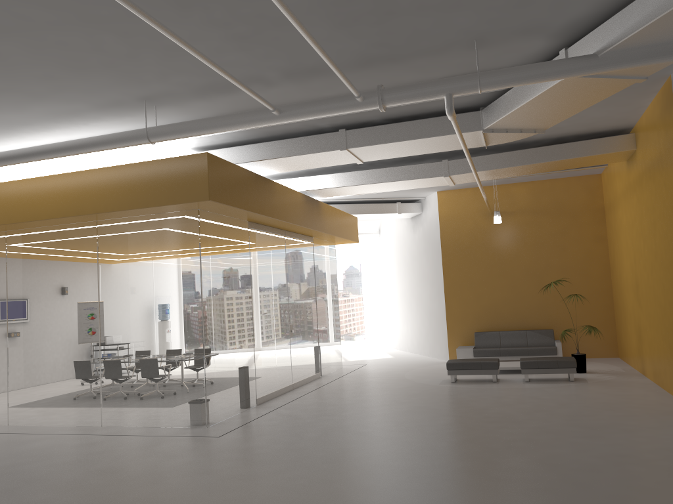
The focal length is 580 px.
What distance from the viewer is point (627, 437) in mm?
6763

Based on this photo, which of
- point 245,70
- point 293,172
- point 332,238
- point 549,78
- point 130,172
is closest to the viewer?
point 549,78

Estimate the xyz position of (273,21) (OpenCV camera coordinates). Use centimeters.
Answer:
(-61, -223, 563)

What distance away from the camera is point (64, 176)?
9.04 m

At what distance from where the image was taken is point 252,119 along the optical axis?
7085 mm

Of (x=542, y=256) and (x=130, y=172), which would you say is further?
(x=542, y=256)

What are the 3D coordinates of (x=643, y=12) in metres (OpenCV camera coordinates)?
(2.80, -2.19, 5.32)

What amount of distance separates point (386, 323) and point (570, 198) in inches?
321

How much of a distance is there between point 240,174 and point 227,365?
3.08m

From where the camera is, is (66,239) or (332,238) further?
(332,238)

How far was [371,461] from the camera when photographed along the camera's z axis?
252 inches

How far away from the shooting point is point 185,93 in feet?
24.2

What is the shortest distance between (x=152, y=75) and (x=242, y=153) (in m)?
2.91

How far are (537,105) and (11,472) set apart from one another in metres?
7.78

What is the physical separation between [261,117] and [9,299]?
596cm

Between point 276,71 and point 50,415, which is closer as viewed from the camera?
point 276,71

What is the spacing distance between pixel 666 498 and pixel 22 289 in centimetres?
957

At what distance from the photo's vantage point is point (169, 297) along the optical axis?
8.95m

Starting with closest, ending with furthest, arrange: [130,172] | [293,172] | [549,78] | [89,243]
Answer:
[549,78] → [130,172] → [89,243] → [293,172]

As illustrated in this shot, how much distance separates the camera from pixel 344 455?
670cm

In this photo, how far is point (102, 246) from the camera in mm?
9383

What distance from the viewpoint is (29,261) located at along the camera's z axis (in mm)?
9810

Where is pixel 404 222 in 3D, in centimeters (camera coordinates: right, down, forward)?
(212, -91, 1817)
